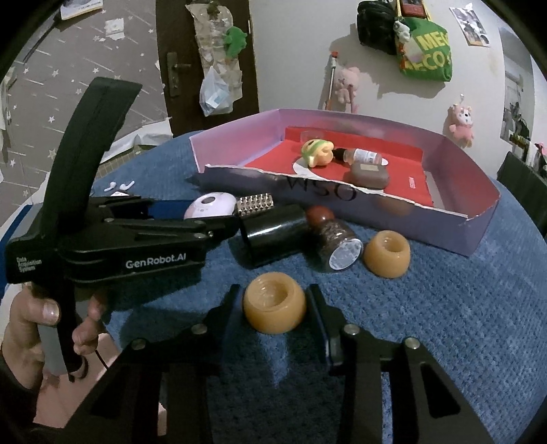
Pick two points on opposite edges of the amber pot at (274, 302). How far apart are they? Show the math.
Actual span: about 3.5 cm
Edge pixels: (271, 272), (277, 334)
Apparent span = sqrt((277 - 271)^2 + (334 - 272)^2) = 62 px
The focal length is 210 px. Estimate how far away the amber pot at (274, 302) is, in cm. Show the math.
Distance = focal length * actual span / apparent span = 210 * 3.5 / 62 = 11.9 cm
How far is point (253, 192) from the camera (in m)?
0.209
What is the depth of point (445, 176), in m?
0.222
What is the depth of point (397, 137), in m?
0.275
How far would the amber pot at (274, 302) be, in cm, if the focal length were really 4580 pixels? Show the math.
Distance = focal length * actual span / apparent span = 4580 * 3.5 / 62 = 258.5 cm
